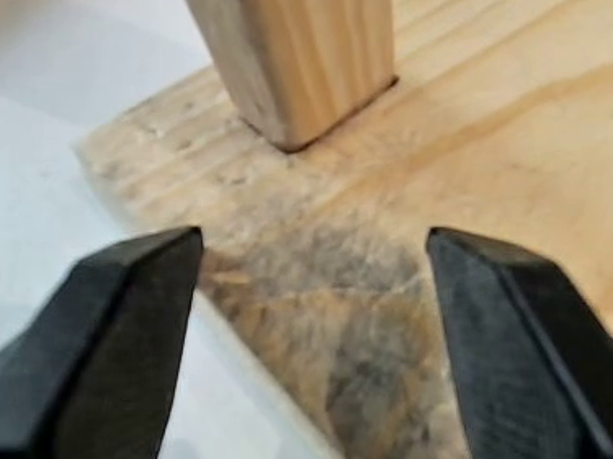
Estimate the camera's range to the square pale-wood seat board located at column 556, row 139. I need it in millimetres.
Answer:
126 millimeters
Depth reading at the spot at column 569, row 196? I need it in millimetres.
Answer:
118 millimeters
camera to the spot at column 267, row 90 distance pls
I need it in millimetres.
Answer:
110 millimeters
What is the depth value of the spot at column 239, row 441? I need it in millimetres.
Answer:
120 millimeters
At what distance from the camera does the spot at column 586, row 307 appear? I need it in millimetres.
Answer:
65 millimeters
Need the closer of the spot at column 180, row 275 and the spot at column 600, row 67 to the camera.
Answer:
The spot at column 180, row 275
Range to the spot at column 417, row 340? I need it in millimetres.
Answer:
102 millimeters
